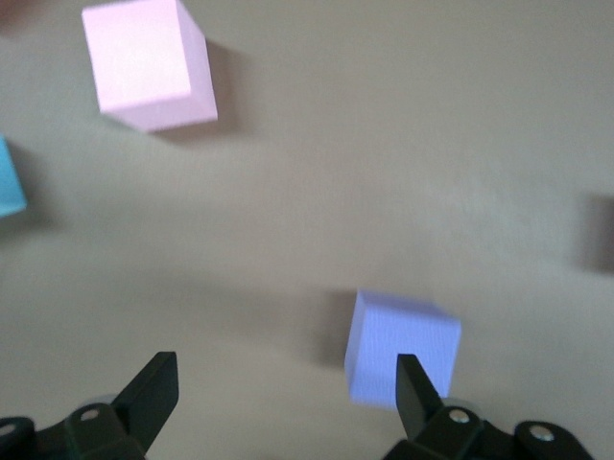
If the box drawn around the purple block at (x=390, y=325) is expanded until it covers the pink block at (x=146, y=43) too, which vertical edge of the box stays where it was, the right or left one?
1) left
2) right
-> 2) right
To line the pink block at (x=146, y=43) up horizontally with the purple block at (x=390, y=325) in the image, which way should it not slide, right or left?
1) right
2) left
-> 2) left
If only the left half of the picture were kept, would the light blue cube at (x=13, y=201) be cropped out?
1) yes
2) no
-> 2) no
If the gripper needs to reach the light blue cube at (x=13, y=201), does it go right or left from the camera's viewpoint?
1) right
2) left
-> 2) left
